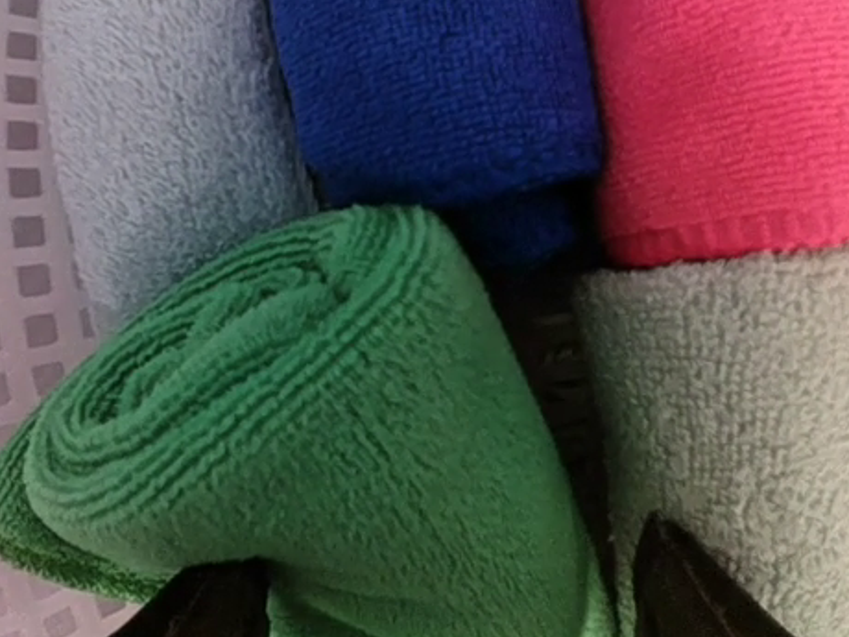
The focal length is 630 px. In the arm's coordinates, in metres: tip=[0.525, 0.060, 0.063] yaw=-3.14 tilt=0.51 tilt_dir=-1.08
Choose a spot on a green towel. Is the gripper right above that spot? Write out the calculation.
Green towel: pixel (316, 410)
Spot straight below the gripper: (451, 553)
Error right in the image ≈ -0.006 m
Error up in the image ≈ 0.033 m
Image right, in the arm's axes = (cos(yaw), sin(yaw)) = (cos(-3.14), sin(-3.14)) = (-1.000, -0.002)
Image up, in the arm's axes = (-sin(yaw), cos(yaw)) = (0.002, -1.000)
Move = error right × image right + error up × image up = -0.006 × (-1.000, -0.002) + 0.033 × (0.002, -1.000) = (0.006, -0.033) m
New position = tip + move = (0.525, 0.060) + (0.006, -0.033) = (0.531, 0.027) m
Distance to move = √(0.006² + (-0.033)²) = 0.034 m
Lined up (within 0.02 m)? 0.034 ≥ 0.02, so no
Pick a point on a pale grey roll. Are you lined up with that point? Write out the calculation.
Pale grey roll: pixel (755, 373)
Spot straight below the gripper: (451, 553)
Error right in the image ≈ 0.044 m
Error up in the image ≈ 0.033 m
Image right, in the arm's axes = (cos(yaw), sin(yaw)) = (cos(-3.14), sin(-3.14)) = (-1.000, -0.002)
Image up, in the arm's axes = (-sin(yaw), cos(yaw)) = (0.002, -1.000)
Move = error right × image right + error up × image up = 0.044 × (-1.000, -0.002) + 0.033 × (0.002, -1.000) = (-0.044, -0.033) m
New position = tip + move = (0.525, 0.060) + (-0.044, -0.033) = (0.481, 0.027) m
Distance to move = √((-0.044)² + (-0.033)²) = 0.055 m
Lined up (within 0.02 m)? 0.055 ≥ 0.02, so no
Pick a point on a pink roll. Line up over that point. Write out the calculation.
Pink roll: pixel (779, 76)
Spot straight below the gripper: (451, 553)
Error right in the image ≈ 0.047 m
Error up in the image ≈ 0.072 m
Image right, in the arm's axes = (cos(yaw), sin(yaw)) = (cos(-3.14), sin(-3.14)) = (-1.000, -0.002)
Image up, in the arm's axes = (-sin(yaw), cos(yaw)) = (0.002, -1.000)
Move = error right × image right + error up × image up = 0.047 × (-1.000, -0.002) + 0.072 × (0.002, -1.000) = (-0.047, -0.072) m
New position = tip + move = (0.525, 0.060) + (-0.047, -0.072) = (0.478, -0.012) m
Distance to move = √((-0.047)² + (-0.072)²) = 0.086 m
Lined up already (within 0.02 m)? 0.086 ≥ 0.02, so no
